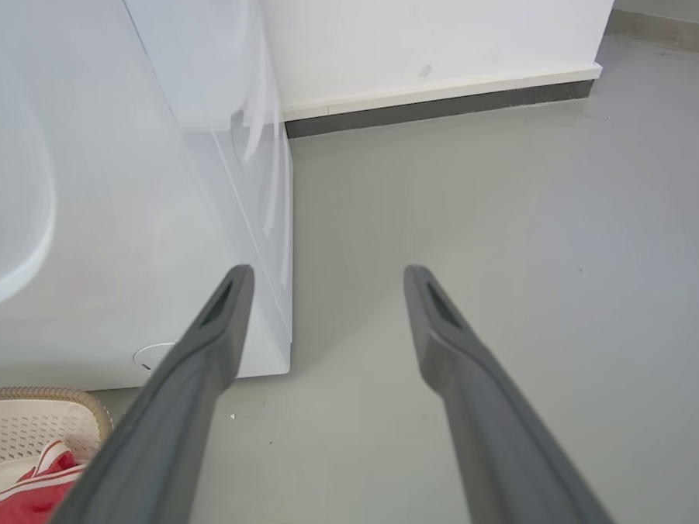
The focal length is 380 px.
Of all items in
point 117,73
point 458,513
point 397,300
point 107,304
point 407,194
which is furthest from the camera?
point 407,194

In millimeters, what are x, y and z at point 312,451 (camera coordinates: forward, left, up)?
(458, 45, -228)

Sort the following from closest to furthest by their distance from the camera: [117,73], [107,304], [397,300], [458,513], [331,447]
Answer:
1. [117,73]
2. [107,304]
3. [458,513]
4. [331,447]
5. [397,300]

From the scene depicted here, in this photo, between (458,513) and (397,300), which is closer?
(458,513)

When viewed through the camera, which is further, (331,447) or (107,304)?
(331,447)

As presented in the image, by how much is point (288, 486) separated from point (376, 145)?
67.5 centimetres

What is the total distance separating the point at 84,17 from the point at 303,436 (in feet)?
1.50

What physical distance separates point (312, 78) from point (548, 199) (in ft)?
1.73

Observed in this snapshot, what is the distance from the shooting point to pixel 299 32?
2.381ft

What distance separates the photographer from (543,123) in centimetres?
83.6

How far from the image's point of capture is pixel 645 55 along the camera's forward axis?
3.252 feet

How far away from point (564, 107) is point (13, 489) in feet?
3.73

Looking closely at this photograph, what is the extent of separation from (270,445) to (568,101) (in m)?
0.94

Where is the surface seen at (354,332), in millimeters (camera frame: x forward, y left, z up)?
(557, -7, -102)

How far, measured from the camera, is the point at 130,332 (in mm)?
377

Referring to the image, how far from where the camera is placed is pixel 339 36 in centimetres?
73.7

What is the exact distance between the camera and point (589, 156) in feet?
2.49

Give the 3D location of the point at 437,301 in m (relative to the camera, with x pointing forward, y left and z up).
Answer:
(0.098, -0.022, -0.010)

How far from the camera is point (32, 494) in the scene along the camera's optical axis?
14.02 inches

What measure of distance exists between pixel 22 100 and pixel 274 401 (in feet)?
1.38

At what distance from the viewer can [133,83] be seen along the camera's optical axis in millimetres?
191

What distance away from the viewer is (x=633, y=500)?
409mm

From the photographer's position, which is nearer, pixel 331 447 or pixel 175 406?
pixel 175 406
